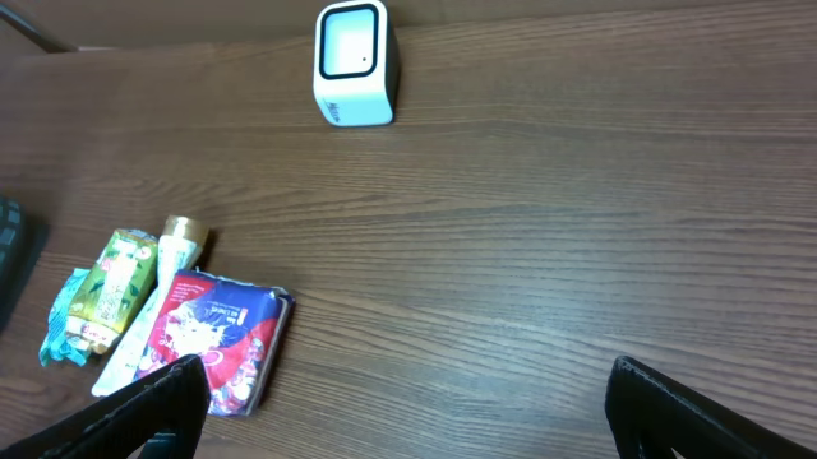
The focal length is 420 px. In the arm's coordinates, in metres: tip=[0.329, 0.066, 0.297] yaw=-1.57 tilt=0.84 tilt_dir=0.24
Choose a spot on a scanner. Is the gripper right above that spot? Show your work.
Scanner: pixel (354, 64)
Spot straight below the gripper: (490, 389)
Error right in the image ~ -0.125 m
Error up in the image ~ 0.341 m
Image right, in the arm's axes = (cos(yaw), sin(yaw)) = (cos(-1.57), sin(-1.57)) = (0.001, -1.000)
Image up, in the arm's axes = (-sin(yaw), cos(yaw)) = (1.000, 0.001)
Move = error right * image right + error up * image up = -0.125 * (0.001, -1.000) + 0.341 * (1.000, 0.001) = (0.341, 0.125) m
Goal = tip + move = (0.329, 0.066) + (0.341, 0.125) = (0.670, 0.191) m
Distance to move = sqrt(0.341**2 + 0.125**2) = 0.363 m
Lined up (within 0.02 m)? 0.363 >= 0.02, so no
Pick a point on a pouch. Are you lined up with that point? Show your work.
Pouch: pixel (218, 337)
Spot straight below the gripper: (490, 389)
Error right in the image ~ -0.249 m
Error up in the image ~ 0.044 m
Image right, in the arm's axes = (cos(yaw), sin(yaw)) = (cos(-1.57), sin(-1.57)) = (0.001, -1.000)
Image up, in the arm's axes = (-sin(yaw), cos(yaw)) = (1.000, 0.001)
Move = error right * image right + error up * image up = -0.249 * (0.001, -1.000) + 0.044 * (1.000, 0.001) = (0.044, 0.249) m
Goal = tip + move = (0.329, 0.066) + (0.044, 0.249) = (0.373, 0.315) m
Distance to move = sqrt(0.044**2 + 0.249**2) = 0.253 m
Lined up (within 0.02 m)? 0.253 >= 0.02, so no
